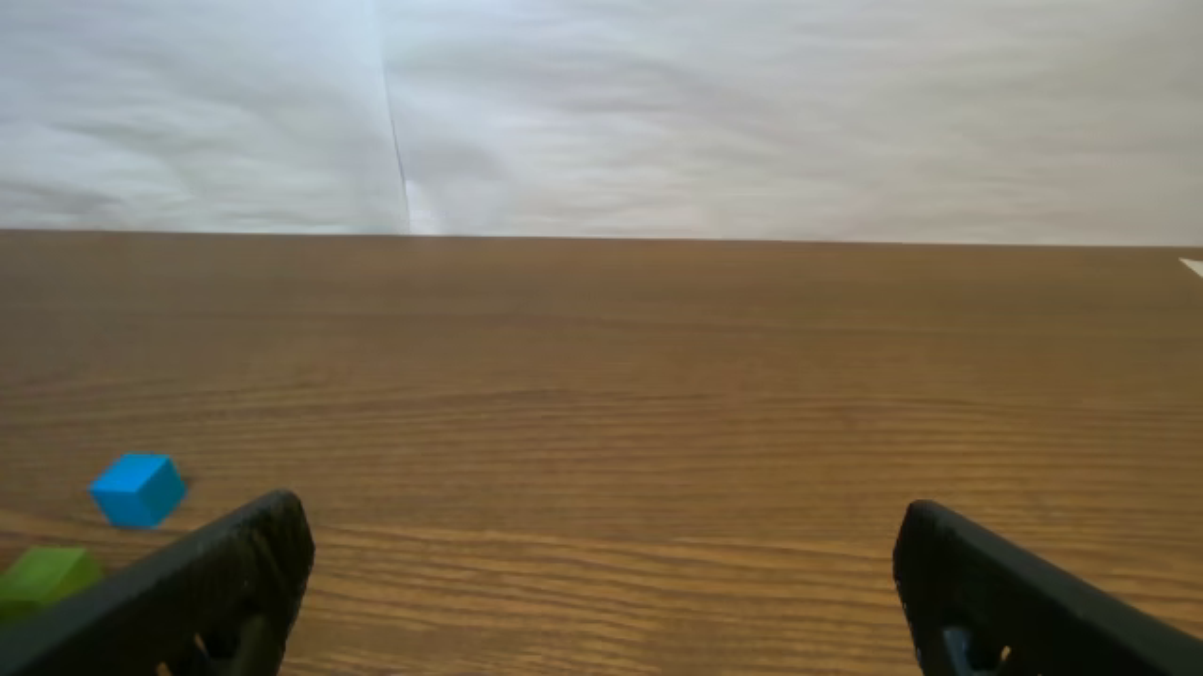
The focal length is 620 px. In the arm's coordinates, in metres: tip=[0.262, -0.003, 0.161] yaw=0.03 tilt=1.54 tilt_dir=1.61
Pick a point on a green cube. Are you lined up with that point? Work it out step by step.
Green cube: pixel (51, 571)
Going straight down, the gripper lands: below the picture
Offset right in the picture: about -0.242 m
Offset up in the picture: about 0.104 m
Picture right, in the arm's axes = (cos(yaw), sin(yaw)) = (cos(0.03), sin(0.03)) = (1.000, 0.030)
Picture up, in the arm's axes = (-sin(yaw), cos(yaw)) = (-0.030, 1.000)
Move = offset right * picture right + offset up * picture up = -0.242 * (1.000, 0.030) + 0.104 * (-0.030, 1.000) = (-0.245, 0.097) m
Goal = tip + move = (0.262, -0.003) + (-0.245, 0.097) = (0.017, 0.094) m
Length of the move = sqrt((-0.245)^2 + 0.097^2) = 0.264 m
Lined up (within 0.02 m)? 0.264 >= 0.02, so no
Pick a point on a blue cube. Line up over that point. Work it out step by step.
Blue cube: pixel (140, 485)
Going straight down, the gripper lands: below the picture
Offset right in the picture: about -0.240 m
Offset up in the picture: about 0.158 m
Picture right, in the arm's axes = (cos(yaw), sin(yaw)) = (cos(0.03), sin(0.03)) = (1.000, 0.030)
Picture up, in the arm's axes = (-sin(yaw), cos(yaw)) = (-0.030, 1.000)
Move = offset right * picture right + offset up * picture up = -0.240 * (1.000, 0.030) + 0.158 * (-0.030, 1.000) = (-0.245, 0.151) m
Goal = tip + move = (0.262, -0.003) + (-0.245, 0.151) = (0.017, 0.148) m
Length of the move = sqrt((-0.245)^2 + 0.151^2) = 0.288 m
Lined up before moving (within 0.02 m)? 0.288 >= 0.02, so no
